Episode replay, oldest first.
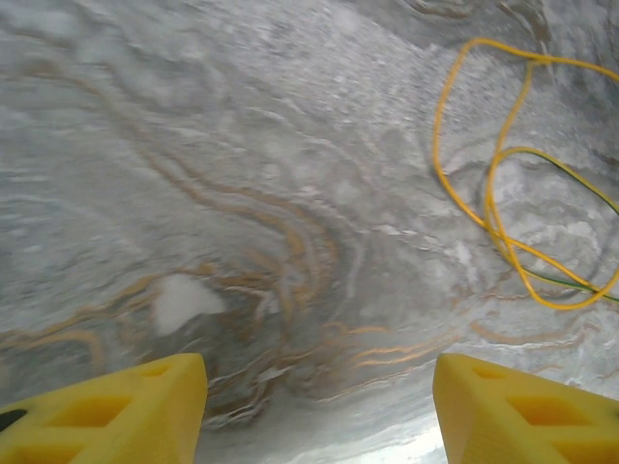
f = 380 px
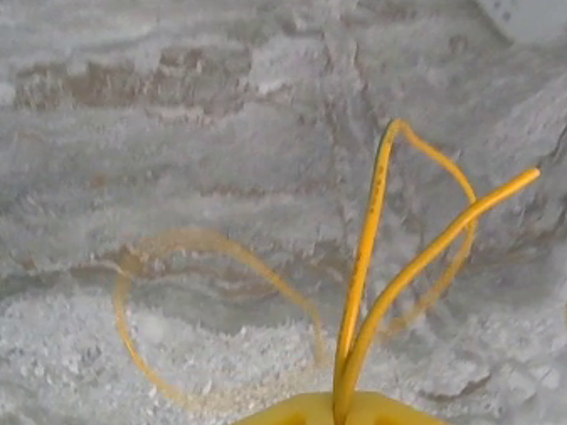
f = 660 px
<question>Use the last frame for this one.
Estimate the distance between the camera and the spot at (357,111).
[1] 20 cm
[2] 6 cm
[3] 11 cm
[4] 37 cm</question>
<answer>4</answer>
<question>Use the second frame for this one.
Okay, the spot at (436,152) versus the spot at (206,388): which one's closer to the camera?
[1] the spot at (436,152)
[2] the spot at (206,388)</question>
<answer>2</answer>
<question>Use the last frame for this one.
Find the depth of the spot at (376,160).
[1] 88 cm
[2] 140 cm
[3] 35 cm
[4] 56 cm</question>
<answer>3</answer>
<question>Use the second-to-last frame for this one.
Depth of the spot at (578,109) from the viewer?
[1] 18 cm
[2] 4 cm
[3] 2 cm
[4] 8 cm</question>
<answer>1</answer>
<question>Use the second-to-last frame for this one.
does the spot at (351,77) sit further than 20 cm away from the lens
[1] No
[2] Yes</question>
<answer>1</answer>
